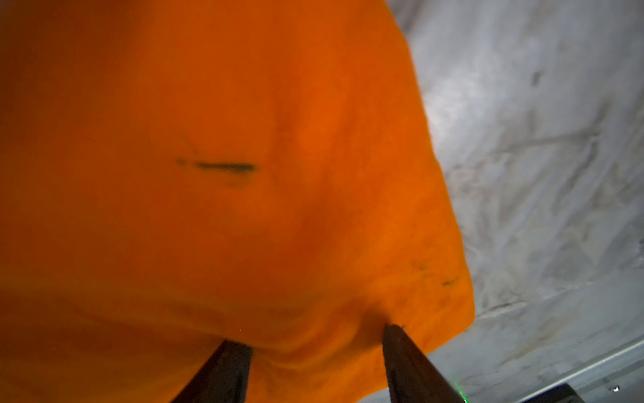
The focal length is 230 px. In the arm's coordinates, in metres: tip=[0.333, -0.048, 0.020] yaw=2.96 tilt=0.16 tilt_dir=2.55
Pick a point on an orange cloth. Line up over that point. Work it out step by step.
Orange cloth: pixel (244, 139)
Going straight down, the gripper lands at: (318, 334)
Offset right in the image ≈ -0.019 m
Offset up in the image ≈ 0.077 m
Image right, in the arm's axes = (cos(yaw), sin(yaw)) = (cos(2.96), sin(2.96)) = (-0.984, 0.181)
Image up, in the arm's axes = (-sin(yaw), cos(yaw)) = (-0.181, -0.984)
Move = offset right · image right + offset up · image up = -0.019 · (-0.984, 0.181) + 0.077 · (-0.181, -0.984) = (0.005, -0.079) m
New position = tip + move = (0.333, -0.048) + (0.005, -0.079) = (0.338, -0.127) m
Length of the move = √(0.005² + (-0.079)²) = 0.079 m
Lined up to begin with (within 0.02 m)? 0.079 ≥ 0.02, so no
